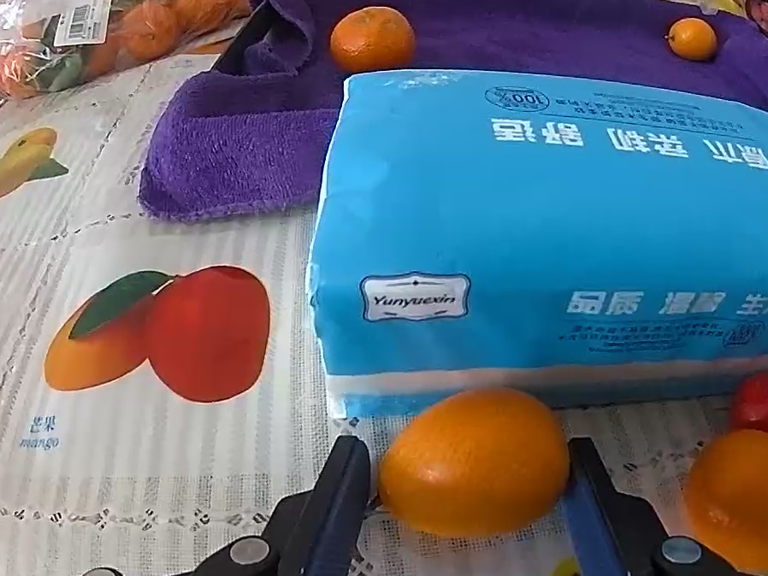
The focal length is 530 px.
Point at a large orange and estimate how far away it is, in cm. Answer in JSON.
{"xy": [477, 477], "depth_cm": 10.1}
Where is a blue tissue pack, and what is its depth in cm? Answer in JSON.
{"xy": [576, 238], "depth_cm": 9.8}
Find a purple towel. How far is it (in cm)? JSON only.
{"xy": [516, 32], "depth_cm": 30.4}
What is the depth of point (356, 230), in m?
0.10
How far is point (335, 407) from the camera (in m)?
0.13
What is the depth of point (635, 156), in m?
0.12
